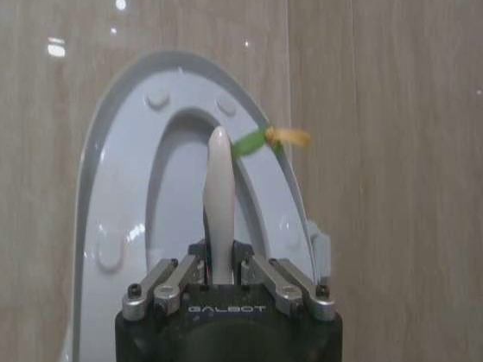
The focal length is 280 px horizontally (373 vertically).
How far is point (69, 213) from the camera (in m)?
0.700
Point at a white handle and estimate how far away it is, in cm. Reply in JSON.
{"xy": [219, 194], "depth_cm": 18.0}
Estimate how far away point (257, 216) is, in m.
0.522
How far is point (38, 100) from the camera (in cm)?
69.1
